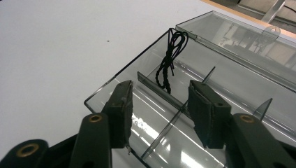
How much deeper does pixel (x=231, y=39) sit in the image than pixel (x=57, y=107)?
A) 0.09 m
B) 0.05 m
B
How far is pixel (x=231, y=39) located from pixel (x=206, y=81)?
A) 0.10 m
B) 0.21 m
A
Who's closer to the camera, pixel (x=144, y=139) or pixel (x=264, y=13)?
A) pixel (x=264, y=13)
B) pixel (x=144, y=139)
B
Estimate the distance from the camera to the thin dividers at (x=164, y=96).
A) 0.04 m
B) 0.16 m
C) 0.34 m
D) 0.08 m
B
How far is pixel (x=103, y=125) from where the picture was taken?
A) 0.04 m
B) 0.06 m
B
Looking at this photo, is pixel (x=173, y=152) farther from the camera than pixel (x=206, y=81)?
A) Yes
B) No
B
